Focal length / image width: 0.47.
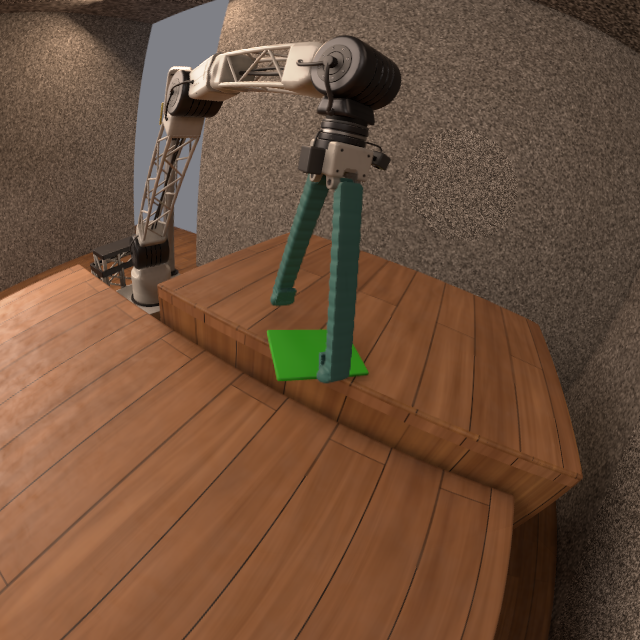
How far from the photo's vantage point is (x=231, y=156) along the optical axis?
194.9 cm

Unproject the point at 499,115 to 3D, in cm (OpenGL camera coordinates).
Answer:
(95.2, 108.5, -112.5)

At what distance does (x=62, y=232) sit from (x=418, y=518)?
3.394 metres

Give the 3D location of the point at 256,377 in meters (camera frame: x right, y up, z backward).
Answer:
(-0.130, -0.118, -0.597)

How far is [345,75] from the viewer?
0.858 feet

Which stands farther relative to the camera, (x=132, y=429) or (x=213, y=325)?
(x=213, y=325)

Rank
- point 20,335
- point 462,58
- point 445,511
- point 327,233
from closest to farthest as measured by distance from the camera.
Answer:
point 445,511, point 20,335, point 462,58, point 327,233

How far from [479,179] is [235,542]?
1.774m

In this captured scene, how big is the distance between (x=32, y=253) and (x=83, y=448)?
288.2 centimetres

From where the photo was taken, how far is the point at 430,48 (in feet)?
3.585

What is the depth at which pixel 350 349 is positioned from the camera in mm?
414

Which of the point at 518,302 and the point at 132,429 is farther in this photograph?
the point at 518,302

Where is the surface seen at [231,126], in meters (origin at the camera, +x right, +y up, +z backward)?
(-0.656, 1.435, -1.834)

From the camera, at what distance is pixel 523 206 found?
1.286m

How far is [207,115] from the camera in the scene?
0.600 metres

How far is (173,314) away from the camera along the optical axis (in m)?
0.647

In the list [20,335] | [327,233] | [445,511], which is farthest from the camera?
[327,233]

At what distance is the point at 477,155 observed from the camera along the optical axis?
128.8 cm

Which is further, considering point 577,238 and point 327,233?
point 327,233

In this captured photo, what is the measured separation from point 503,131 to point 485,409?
1.504 meters

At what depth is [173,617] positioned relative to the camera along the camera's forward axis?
7.95 inches

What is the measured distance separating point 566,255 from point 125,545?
6.709 ft

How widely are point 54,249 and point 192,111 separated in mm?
2762
